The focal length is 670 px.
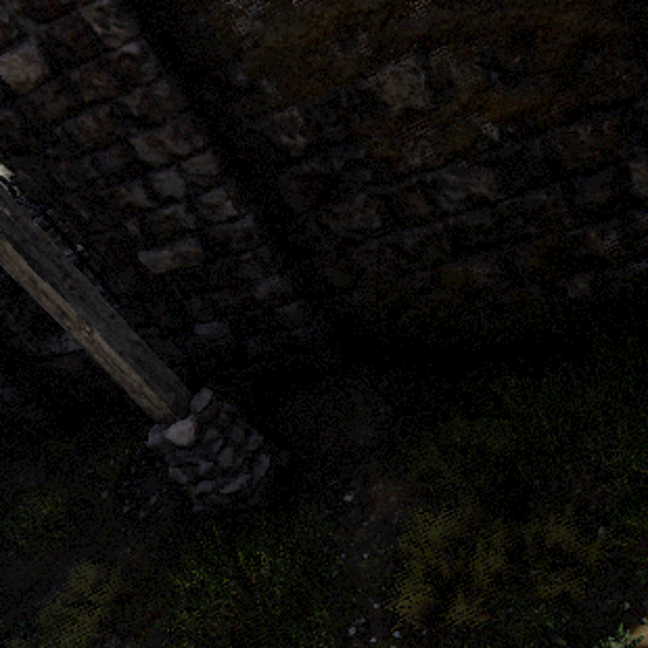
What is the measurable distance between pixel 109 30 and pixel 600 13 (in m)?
3.81

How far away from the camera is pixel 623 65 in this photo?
16.3ft

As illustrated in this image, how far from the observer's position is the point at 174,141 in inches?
247

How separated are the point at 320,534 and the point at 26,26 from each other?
16.0 feet

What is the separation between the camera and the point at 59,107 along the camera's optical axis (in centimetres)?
644

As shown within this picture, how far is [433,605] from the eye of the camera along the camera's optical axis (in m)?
4.68

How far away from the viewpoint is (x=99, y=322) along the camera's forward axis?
5659 millimetres

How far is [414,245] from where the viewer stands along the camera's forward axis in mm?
6531

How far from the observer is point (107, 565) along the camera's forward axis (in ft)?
23.6

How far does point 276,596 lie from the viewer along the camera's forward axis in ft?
17.1

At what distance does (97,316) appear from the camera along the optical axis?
18.6ft

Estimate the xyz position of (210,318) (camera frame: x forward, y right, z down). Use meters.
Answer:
(7.53, -1.16, -0.01)

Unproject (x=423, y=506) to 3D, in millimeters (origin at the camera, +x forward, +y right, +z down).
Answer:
(5419, 860, 1547)

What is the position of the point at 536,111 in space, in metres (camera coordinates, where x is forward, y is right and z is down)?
(5.36, 1.75, -1.69)
